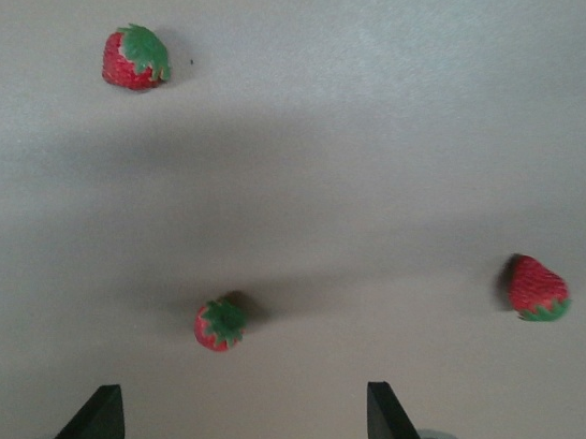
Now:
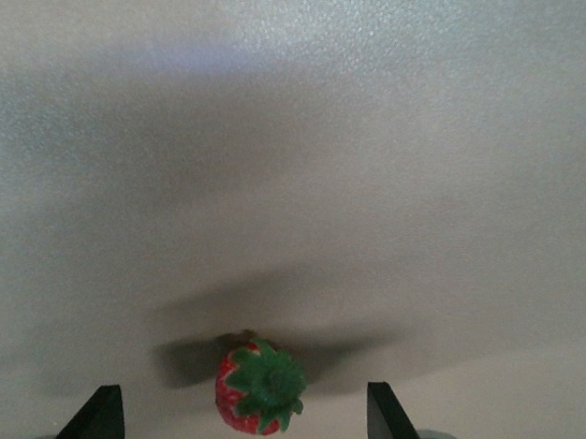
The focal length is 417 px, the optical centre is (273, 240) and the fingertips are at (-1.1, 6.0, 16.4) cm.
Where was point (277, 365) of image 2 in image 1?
[229, 311]
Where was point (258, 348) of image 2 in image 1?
[220, 302]
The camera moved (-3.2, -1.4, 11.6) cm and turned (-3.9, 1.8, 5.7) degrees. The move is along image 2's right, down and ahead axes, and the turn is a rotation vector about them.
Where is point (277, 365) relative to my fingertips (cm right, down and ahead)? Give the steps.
Same point in image 1: (229, 311)
Lens distortion: small
Corrected for the turn = (229, 311) rotated by (3.9, -1.8, -5.7) degrees = (222, 287)
Parallax in y = 287 - 365 = -78 px
Pixels from centre = 287 - 240 = 47 px
Depth = (focal length * move down - pixels from centre * move ahead) / parallax = (417 * (-1.4) - 47 * 11.6) / (-78) = (-583.8 - 545.2) / (-78) = -1129 / (-78) = 14.5 cm
Right of the camera = (x - centre x) * depth / focal length = (277 - 273) * 14.5 / 417 = 0.1 cm
Down from the camera = (y - centre y) * depth / focal length = (365 - 240) * 14.5 / 417 = 4.3 cm
Offset = (right, down, depth) - fingertips = (0.1, 4.3, 14.5) - (-1.1, 6.0, 16.4) = (1.2, -1.7, -1.9) cm
Between the fingers? maybe
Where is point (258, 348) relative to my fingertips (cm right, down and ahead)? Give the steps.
Same point in image 1: (220, 302)
Lens distortion: small
Corrected for the turn = (220, 302) rotated by (3.9, -1.8, -5.7) degrees = (212, 279)
Parallax in y = 279 - 348 = -69 px
Pixels from centre = 279 - 240 = 39 px
Depth = (focal length * move down - pixels from centre * move ahead) / parallax = (417 * (-1.4) - 39 * 11.6) / (-69) = (-583.8 - 452.4) / (-69) = -1036.2 / (-69) = 15.0 cm
Right of the camera = (x - centre x) * depth / focal length = (258 - 273) * 15.0 / 417 = -0.5 cm
Down from the camera = (y - centre y) * depth / focal length = (348 - 240) * 15.0 / 417 = 3.9 cm
Offset = (right, down, depth) - fingertips = (-0.5, 3.9, 15.0) - (-1.1, 6.0, 16.4) = (0.6, -2.1, -1.4) cm
Between the fingers? no
